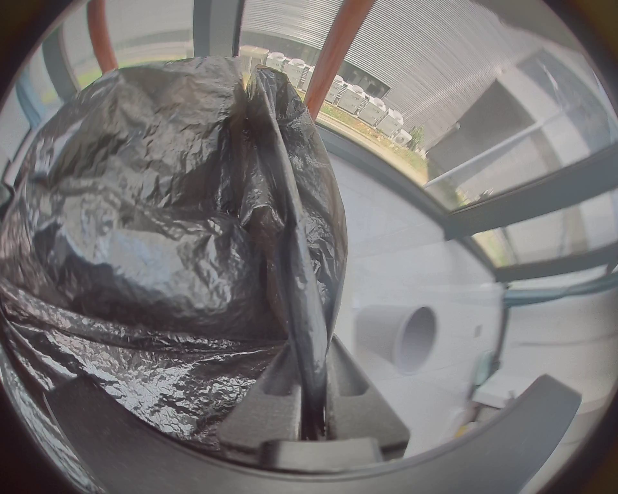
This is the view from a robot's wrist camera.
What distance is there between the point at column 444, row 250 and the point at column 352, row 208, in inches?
approximately 31.6 in
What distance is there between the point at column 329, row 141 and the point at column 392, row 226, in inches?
approximately 19.9 in
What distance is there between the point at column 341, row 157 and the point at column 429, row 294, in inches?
approximately 34.9 in
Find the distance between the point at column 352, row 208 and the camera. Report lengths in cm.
approximately 70.8 cm
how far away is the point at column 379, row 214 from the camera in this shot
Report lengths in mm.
approximately 762 mm
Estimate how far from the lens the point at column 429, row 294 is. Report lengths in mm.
approximately 828 mm
